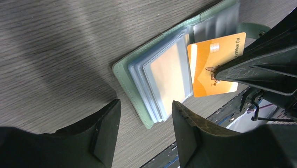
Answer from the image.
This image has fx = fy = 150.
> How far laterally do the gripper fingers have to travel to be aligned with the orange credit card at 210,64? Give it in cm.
right 7.2 cm
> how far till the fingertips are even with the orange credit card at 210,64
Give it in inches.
1.7 in
